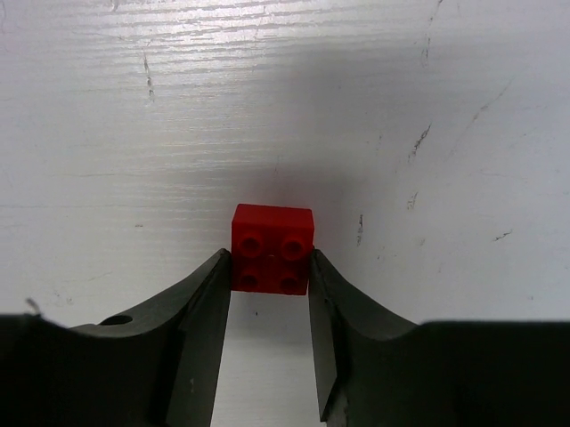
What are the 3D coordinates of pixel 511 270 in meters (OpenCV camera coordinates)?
(0.106, 0.024, 0.162)

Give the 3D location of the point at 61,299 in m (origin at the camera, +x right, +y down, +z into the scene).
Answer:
(-0.109, 0.039, 0.168)

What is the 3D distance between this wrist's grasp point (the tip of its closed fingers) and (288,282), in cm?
1.5

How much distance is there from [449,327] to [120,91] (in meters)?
0.137

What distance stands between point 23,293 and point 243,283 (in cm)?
11.4

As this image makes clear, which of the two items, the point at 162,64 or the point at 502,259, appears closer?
the point at 162,64

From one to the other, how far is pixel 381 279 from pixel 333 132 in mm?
73

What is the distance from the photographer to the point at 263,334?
0.579 ft

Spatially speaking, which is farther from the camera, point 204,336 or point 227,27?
point 227,27

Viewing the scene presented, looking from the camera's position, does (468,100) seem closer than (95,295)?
Yes

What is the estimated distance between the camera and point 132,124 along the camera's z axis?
0.444 feet

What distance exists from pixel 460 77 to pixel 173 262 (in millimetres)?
141

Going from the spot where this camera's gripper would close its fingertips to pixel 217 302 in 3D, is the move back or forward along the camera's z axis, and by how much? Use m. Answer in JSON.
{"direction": "back", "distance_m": 0.038}

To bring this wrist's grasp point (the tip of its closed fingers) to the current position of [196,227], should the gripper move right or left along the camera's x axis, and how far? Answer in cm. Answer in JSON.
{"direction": "left", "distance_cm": 3.3}

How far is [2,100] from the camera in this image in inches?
5.18

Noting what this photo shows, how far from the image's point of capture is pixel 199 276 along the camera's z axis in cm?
10.9

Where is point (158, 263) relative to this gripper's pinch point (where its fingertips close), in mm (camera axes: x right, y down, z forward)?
(-52, 4, 11)

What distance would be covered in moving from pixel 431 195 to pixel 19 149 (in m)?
0.170

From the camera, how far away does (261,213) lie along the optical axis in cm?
13.9

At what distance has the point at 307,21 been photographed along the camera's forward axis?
121 millimetres

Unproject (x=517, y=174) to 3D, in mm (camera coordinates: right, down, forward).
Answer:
(96, -18, 143)

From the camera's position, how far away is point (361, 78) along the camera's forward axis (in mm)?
129

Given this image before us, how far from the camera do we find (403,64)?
12.7cm

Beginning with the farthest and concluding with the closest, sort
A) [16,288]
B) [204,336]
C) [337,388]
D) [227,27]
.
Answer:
[16,288] > [227,27] > [204,336] > [337,388]

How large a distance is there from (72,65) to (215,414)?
0.190m

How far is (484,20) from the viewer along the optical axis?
12.1 centimetres

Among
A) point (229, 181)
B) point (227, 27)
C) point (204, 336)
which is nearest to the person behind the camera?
point (204, 336)
